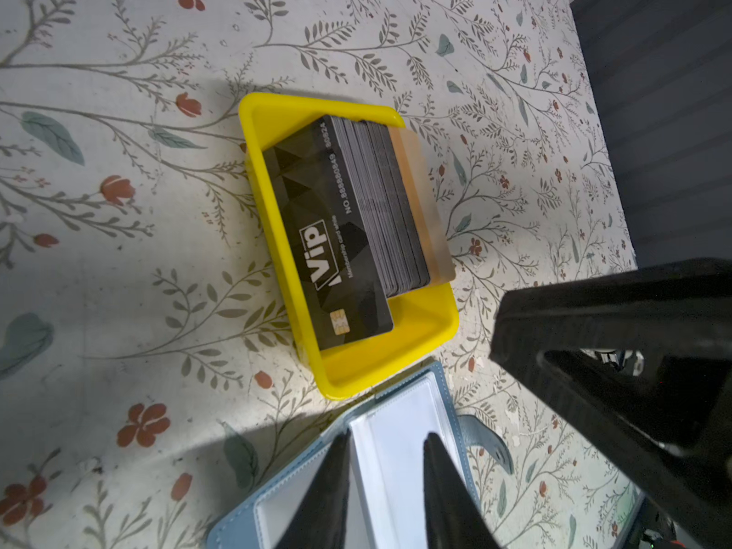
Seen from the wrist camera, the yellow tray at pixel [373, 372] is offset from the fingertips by 0.5 cm to the left.
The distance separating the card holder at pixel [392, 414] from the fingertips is 9.5 cm.
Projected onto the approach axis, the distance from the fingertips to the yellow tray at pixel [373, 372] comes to 4.9 cm.
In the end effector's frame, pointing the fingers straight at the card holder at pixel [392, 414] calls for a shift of 0.6 cm to the right and 6.6 cm down.
